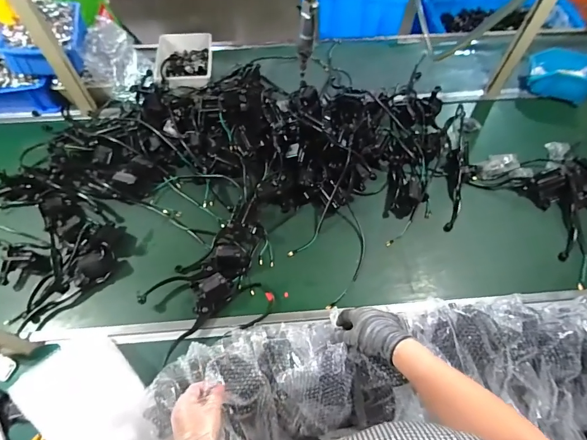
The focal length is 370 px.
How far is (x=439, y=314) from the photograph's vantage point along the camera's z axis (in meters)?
0.647

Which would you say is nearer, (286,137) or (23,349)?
(23,349)

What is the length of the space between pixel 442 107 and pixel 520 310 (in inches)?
25.74

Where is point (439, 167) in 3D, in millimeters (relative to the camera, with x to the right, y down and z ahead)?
(384, -137, 972)

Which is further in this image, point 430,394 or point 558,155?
point 558,155

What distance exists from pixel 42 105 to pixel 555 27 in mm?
1776

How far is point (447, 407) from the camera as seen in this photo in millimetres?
462

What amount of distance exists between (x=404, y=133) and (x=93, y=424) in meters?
0.949

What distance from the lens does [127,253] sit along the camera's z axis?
2.754 ft

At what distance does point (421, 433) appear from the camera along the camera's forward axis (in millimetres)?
300

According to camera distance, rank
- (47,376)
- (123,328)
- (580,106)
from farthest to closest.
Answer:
1. (580,106)
2. (123,328)
3. (47,376)

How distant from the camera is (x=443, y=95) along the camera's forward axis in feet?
3.745

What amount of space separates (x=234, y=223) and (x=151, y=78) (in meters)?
0.517

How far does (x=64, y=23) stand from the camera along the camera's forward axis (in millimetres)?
976

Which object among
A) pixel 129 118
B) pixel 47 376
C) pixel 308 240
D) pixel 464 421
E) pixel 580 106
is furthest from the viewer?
pixel 580 106

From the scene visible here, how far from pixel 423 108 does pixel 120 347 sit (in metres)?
0.943

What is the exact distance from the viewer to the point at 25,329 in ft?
2.433

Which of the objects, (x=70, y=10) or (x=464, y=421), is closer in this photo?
(x=464, y=421)

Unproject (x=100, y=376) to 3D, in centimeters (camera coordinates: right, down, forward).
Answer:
(-35.1, 28.4, 65.3)

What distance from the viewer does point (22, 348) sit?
678 mm

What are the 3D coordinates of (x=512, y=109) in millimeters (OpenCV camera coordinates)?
(716, -360, 1216)

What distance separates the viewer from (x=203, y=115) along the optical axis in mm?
967

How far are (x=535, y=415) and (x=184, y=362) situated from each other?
2.031ft
